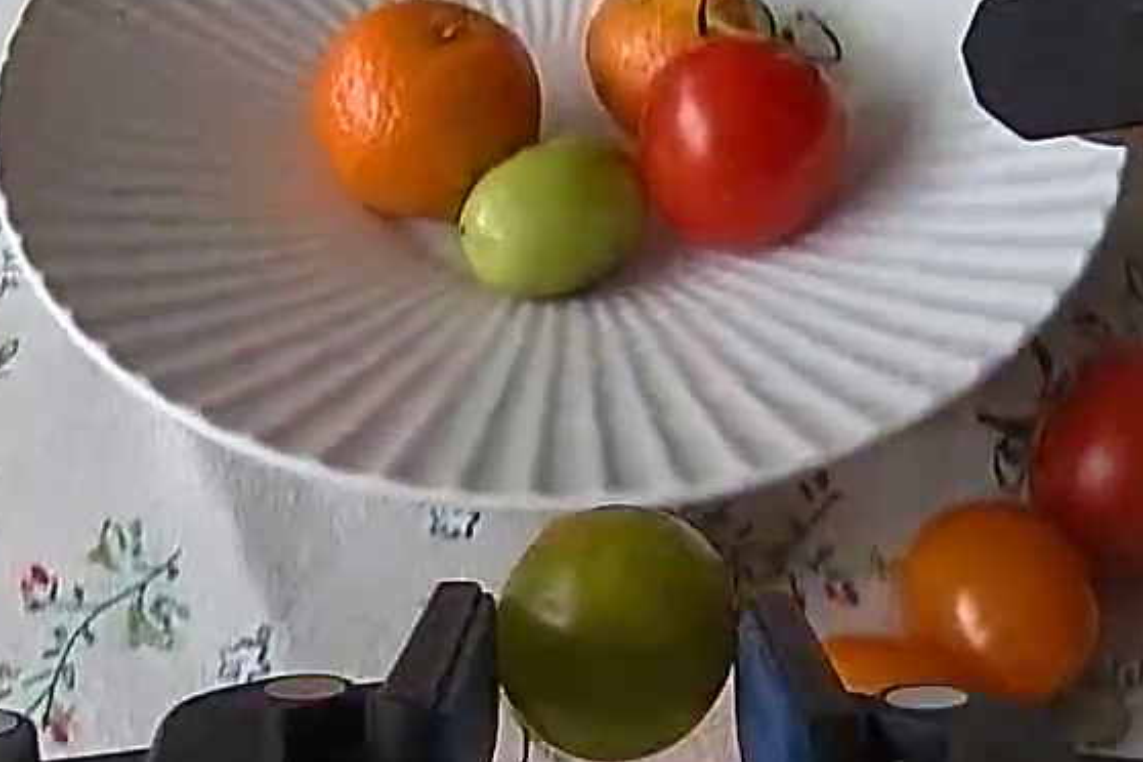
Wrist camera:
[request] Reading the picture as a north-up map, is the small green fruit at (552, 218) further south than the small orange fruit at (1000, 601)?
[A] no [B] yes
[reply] [A] no
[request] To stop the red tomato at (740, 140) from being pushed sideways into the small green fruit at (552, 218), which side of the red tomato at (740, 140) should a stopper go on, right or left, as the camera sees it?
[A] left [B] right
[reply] [A] left
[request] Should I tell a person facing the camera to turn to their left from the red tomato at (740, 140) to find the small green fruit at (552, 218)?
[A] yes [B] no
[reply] [B] no
